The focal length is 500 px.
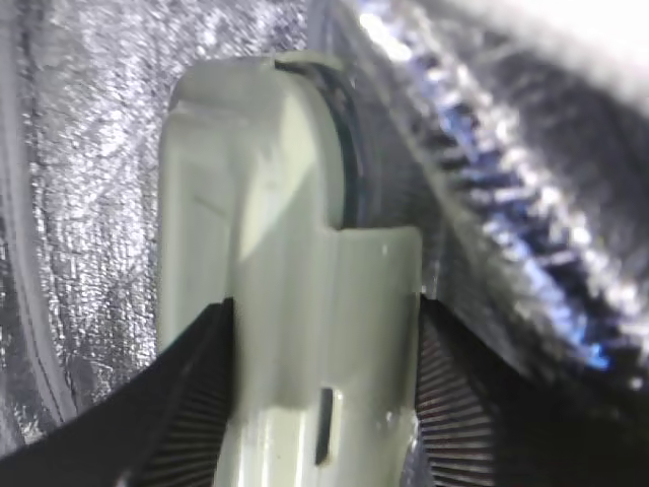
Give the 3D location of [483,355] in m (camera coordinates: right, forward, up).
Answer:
(0.028, 0.089, -0.023)

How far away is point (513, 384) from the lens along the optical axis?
8.1 cm

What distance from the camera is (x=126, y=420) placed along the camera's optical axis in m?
0.071

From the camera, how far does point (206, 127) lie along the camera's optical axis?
12.3 centimetres

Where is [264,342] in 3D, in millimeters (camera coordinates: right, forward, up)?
(-13, 102, -24)

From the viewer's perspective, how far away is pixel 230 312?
4.26 inches

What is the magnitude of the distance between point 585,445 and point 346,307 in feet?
0.151

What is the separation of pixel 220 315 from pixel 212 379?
1.5 cm

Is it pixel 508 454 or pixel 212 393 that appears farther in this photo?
pixel 212 393

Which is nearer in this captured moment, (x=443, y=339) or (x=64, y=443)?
(x=64, y=443)

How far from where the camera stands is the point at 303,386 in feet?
0.331

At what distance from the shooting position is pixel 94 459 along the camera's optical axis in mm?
61

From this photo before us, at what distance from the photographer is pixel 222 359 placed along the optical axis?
0.101 meters

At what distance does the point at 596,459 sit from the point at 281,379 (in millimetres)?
59

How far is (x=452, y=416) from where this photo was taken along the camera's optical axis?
87 mm

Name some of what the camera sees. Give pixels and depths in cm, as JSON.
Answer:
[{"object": "box", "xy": [295, 305], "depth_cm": 10.0}]

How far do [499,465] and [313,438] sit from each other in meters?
0.046
